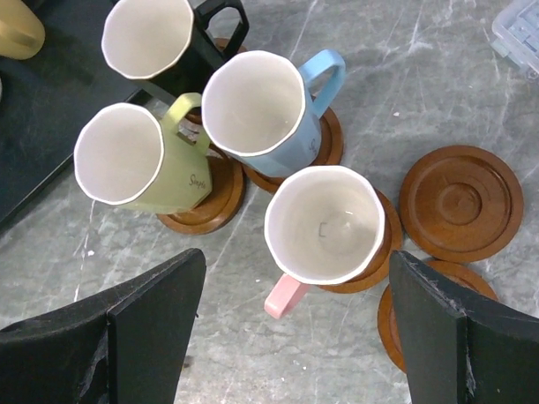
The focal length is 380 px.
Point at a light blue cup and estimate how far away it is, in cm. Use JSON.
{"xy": [261, 109], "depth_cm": 34.6}
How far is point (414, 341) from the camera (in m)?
0.112
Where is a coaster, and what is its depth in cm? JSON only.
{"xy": [461, 190], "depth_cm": 35.8}
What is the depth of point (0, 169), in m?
0.472
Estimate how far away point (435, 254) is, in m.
0.349
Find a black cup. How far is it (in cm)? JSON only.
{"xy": [183, 78], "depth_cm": 32.3}
